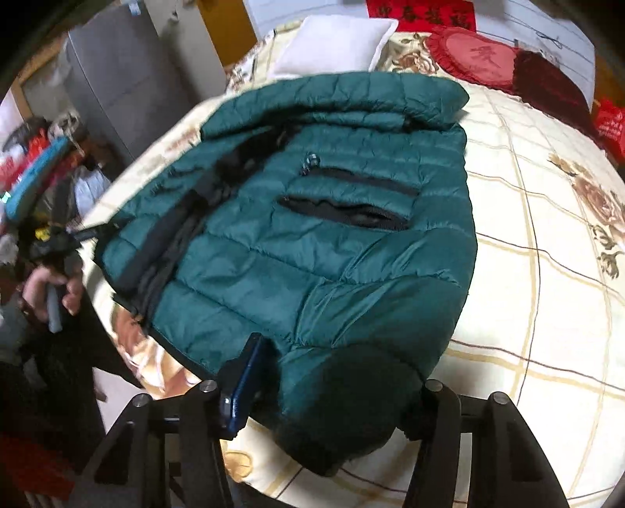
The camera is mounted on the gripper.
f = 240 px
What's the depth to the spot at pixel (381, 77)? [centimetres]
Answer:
~24.0 centimetres
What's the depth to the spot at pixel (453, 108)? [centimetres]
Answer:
~22.7 centimetres
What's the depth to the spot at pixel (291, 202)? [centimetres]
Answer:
~18.5 centimetres
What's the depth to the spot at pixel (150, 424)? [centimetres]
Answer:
~5.4 centimetres
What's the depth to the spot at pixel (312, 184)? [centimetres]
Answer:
~19.4 centimetres
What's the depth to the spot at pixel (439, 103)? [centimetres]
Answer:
~21.7 centimetres
